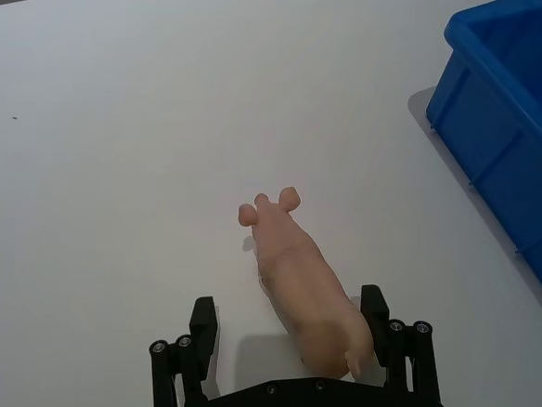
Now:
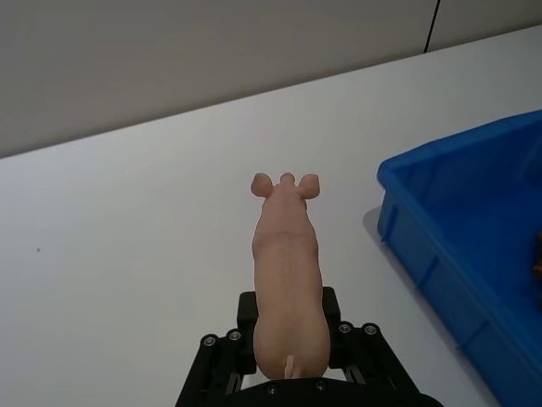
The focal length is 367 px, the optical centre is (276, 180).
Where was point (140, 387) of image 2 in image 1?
[137, 274]
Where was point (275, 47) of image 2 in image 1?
out of view
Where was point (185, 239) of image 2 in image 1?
[191, 115]
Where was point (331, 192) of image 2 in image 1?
[370, 71]
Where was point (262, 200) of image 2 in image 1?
[284, 75]
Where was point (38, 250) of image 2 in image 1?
[17, 120]
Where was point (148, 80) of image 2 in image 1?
out of view
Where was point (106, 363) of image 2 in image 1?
[97, 246]
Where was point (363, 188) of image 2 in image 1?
[409, 67]
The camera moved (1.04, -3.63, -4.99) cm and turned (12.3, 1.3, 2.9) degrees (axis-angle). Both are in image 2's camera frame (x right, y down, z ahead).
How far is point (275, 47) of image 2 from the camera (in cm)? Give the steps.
In image 1: out of view, so can't triangulate
Estimated depth ≈ 43.2 cm
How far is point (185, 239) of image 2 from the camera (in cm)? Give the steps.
In image 1: (191, 115)
Lens distortion: small
With the camera's turn undone = (191, 115) rotated by (-12.3, -1.3, -2.9) degrees = (182, 199)
Parallax in y = 199 - 239 = -40 px
Pixels from centre = 199 - 180 = 19 px
Depth = (focal length * move down - pixels from centre * move ahead) / parallax = (367 * (-3.63) - 19 * (-4.99)) / (-40) = (-1332.21 - (-94.81)) / (-40) = -1237.4 / (-40) = 30.9 cm
